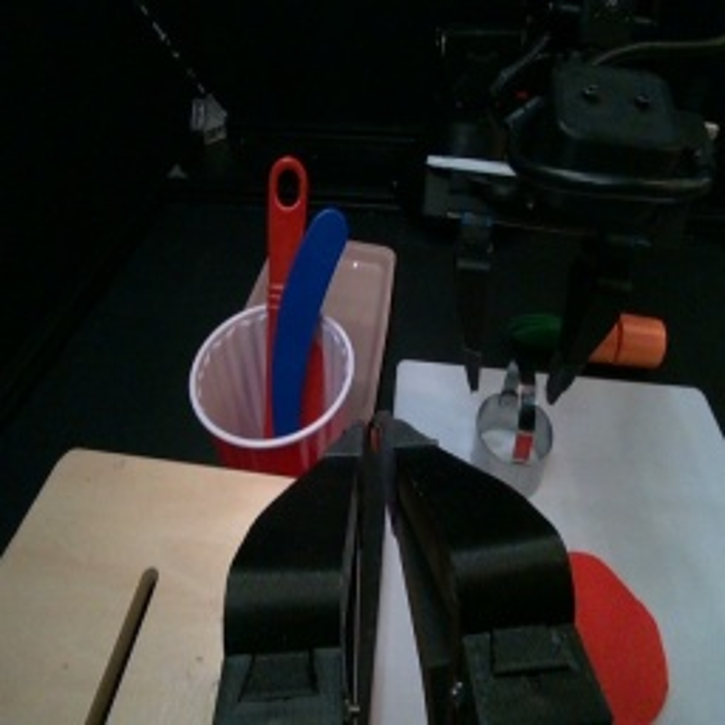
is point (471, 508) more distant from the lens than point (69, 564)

No

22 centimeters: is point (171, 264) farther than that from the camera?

Yes

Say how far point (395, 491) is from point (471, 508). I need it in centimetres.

Approximately 3.7 centimeters

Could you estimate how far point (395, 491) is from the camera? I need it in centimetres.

Approximately 11.9 centimeters

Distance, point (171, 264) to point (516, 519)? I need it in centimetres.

Approximately 54.0 centimeters

